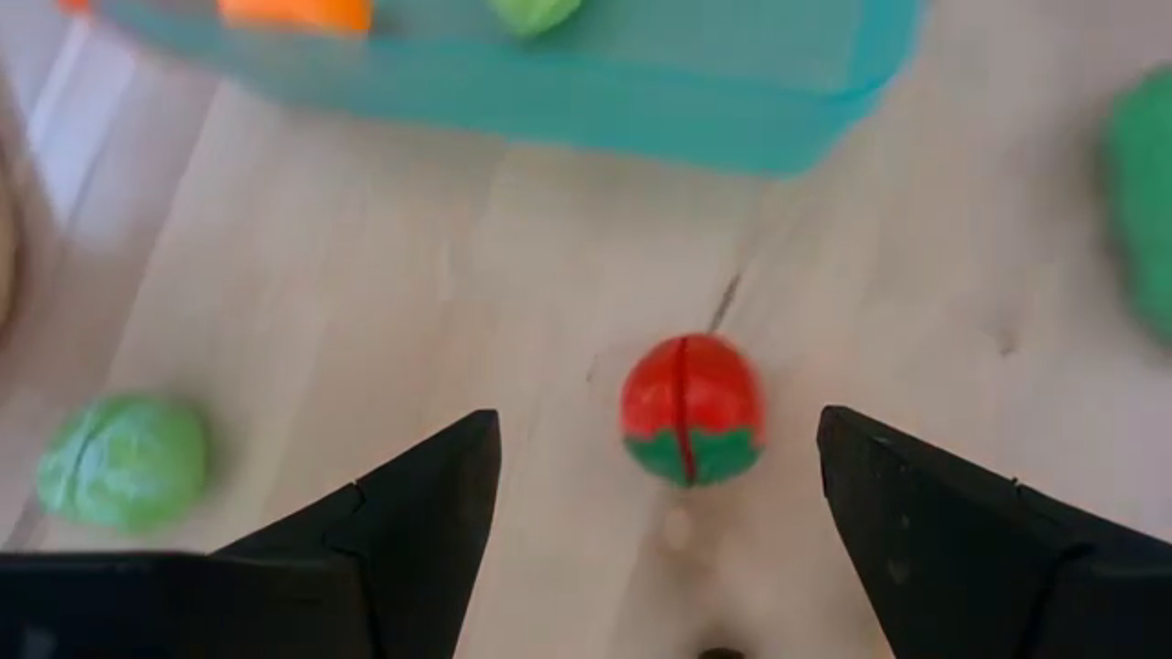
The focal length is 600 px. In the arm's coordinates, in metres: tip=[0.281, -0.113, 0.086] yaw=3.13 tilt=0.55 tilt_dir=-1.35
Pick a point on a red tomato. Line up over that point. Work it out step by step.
Red tomato: at (689, 410)
Going straight down, the gripper lands at: (656, 441)
Error right in the image ≈ 0.008 m
Error up in the image ≈ 0.008 m
Image right, in the arm's axes = (cos(yaw), sin(yaw)) = (cos(3.13), sin(3.13)) = (-1.000, 0.012)
Image up, in the arm's axes = (-sin(yaw), cos(yaw)) = (-0.012, -1.000)
Move = error right · image right + error up · image up = 0.008 · (-1.000, 0.012) + 0.008 · (-0.012, -1.000) = (-0.008, -0.008) m
Goal = tip + move = (0.281, -0.113) + (-0.008, -0.008) = (0.273, -0.121) m
Distance to move = √((-0.008)² + (-0.008)²) = 0.011 m
Lined up already (within 0.02 m)? 0.011 < 0.02, so yes
